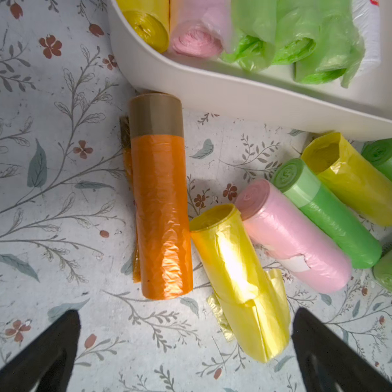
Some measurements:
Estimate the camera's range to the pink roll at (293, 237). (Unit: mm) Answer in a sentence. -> Looking through the camera, the pink roll at (293, 237) is about 202mm away.
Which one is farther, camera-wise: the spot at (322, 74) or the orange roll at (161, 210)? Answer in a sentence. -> Seen from the camera, of the spot at (322, 74) and the orange roll at (161, 210) the further one is the spot at (322, 74).
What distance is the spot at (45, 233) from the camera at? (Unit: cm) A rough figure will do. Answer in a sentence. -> The distance between the lens and the spot at (45, 233) is 17cm.
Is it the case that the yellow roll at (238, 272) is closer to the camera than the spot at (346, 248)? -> yes
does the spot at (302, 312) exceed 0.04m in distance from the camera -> yes
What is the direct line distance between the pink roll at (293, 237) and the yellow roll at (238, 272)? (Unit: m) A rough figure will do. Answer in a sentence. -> Measured point to point, the pink roll at (293, 237) and the yellow roll at (238, 272) are 0.06m apart.
